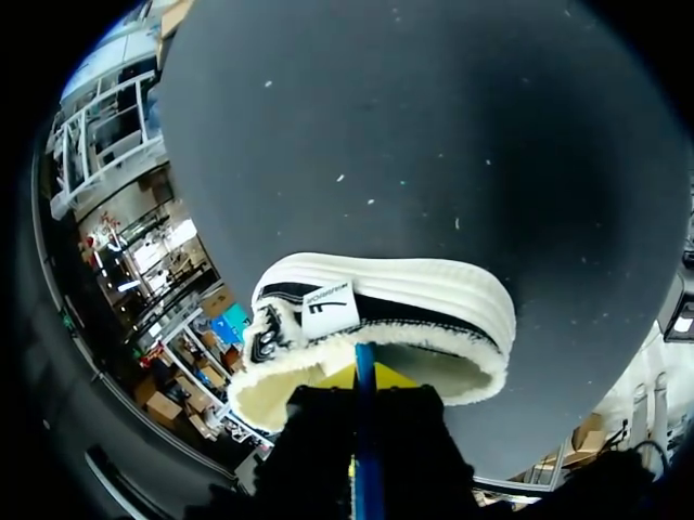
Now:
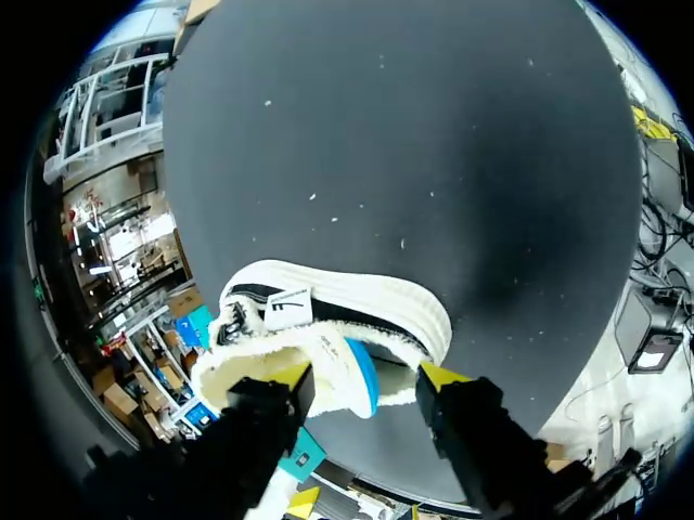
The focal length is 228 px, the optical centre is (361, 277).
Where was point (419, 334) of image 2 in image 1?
[486, 327]
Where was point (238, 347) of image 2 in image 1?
[274, 363]
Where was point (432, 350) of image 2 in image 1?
[501, 344]
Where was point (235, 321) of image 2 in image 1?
[270, 328]
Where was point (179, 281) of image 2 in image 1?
[210, 281]
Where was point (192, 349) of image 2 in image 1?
[231, 346]
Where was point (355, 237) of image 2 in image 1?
[397, 219]
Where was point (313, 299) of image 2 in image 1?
[357, 295]
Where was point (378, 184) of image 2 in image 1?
[419, 153]
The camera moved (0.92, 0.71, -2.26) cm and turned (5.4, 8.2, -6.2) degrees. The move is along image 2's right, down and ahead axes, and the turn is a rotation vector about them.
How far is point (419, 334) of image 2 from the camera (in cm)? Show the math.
Same point in image 1: (486, 327)
Lens distortion: too large to triangulate
Estimated depth ≈ 11.5 cm
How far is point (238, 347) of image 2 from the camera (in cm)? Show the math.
Same point in image 1: (274, 363)
Lens distortion: too large to triangulate
Estimated depth ≈ 11.9 cm
